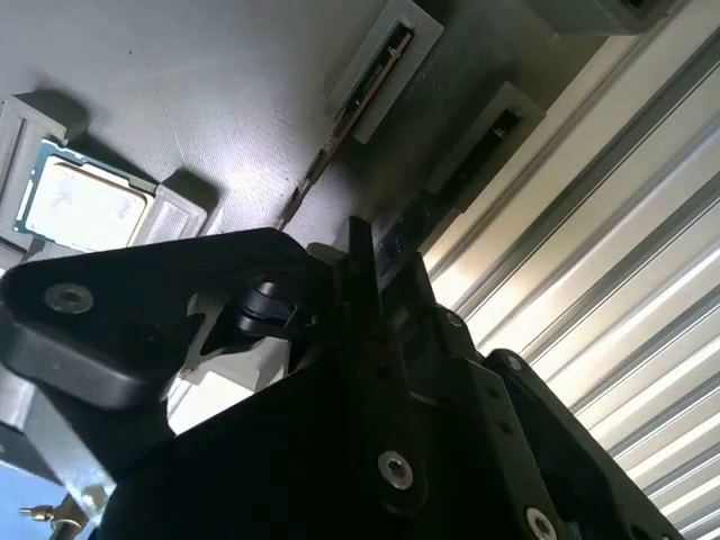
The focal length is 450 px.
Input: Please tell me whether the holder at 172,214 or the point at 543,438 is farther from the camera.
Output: the holder at 172,214
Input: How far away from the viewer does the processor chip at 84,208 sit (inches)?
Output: 5.8 in
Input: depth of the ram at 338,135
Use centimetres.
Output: 14.6 cm
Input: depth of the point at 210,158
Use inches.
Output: 5.7 in
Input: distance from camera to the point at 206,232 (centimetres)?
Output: 15.7 cm
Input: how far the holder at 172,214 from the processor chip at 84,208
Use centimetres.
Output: 2.9 cm
